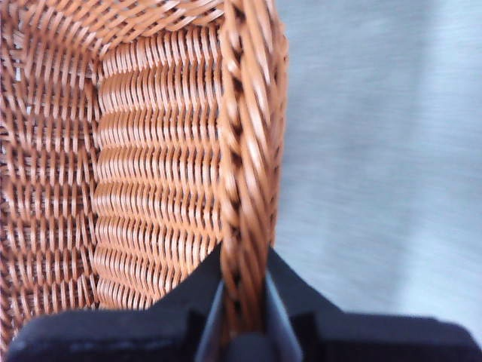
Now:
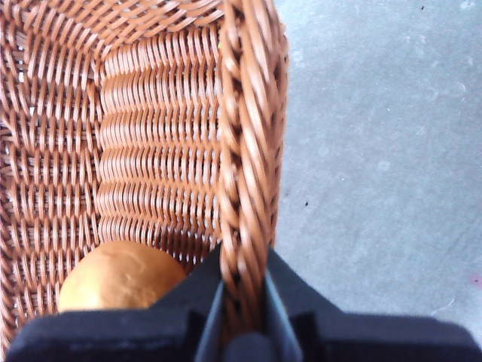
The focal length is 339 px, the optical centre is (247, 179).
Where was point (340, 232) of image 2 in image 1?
[334, 151]
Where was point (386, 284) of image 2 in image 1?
[424, 216]
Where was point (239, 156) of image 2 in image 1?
moved
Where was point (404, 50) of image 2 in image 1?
out of view
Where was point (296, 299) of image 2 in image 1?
on the gripper
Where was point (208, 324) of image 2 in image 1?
on the gripper
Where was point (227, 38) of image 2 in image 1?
moved
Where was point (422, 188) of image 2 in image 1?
[455, 46]
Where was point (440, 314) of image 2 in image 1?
out of view
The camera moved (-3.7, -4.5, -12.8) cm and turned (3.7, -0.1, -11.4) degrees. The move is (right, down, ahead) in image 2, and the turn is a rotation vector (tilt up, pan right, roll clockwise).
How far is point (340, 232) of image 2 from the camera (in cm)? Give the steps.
In image 1: (334, 151)
Lens distortion: small
Without the rotation = (334, 151) rotated by (-3.7, 0.1, 11.4) degrees = (336, 191)
Parallax in y = 191 − 232 = -41 px
Pixels from centre = 191 − 179 = 12 px
Depth = (focal length × move down − pixels from centre × move ahead) / parallax = (339 × (-4.5) − 12 × (-12.8)) / (-41) = (-1525.5 − (-153.6)) / (-41) = -1371.9 / (-41) = 33.5 cm
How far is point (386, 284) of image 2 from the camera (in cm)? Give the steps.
In image 1: (424, 216)
Lens distortion: small
Without the rotation = (424, 216) rotated by (-3.7, 0.1, 11.4) degrees = (414, 273)
Parallax in x = 414 − 386 = 28 px
Pixels from centre = 414 − 247 = 167 px
Depth = (focal length × move right − pixels from centre × move ahead) / parallax = (339 × (-3.7) − 167 × (-12.8)) / 28 = (-1254.3 − (-2137.6)) / 28 = 883.3 / 28 = 31.5 cm
